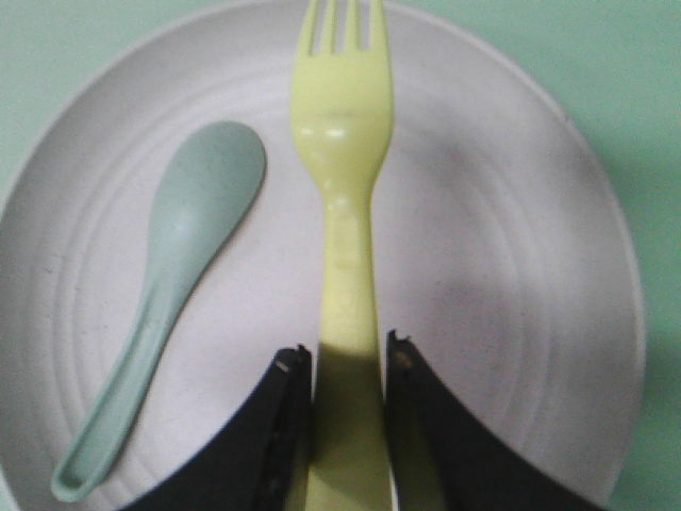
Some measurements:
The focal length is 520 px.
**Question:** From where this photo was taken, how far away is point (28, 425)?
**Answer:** 18.5 centimeters

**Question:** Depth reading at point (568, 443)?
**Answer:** 17.1 centimeters

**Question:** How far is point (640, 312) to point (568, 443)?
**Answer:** 4.8 centimeters

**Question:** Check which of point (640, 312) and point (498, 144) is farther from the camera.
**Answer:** Point (498, 144)

